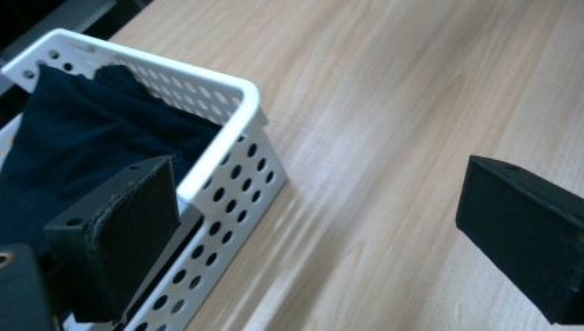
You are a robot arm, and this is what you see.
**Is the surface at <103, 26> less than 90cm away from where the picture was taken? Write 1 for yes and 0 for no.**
0

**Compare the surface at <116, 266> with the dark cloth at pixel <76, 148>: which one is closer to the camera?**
the surface at <116, 266>

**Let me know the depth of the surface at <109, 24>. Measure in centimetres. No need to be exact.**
188cm

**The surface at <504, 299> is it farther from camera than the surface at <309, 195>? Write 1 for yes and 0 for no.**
0

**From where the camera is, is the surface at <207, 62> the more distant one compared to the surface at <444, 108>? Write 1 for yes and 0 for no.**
1

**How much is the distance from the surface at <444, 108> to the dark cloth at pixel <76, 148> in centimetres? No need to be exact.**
27cm

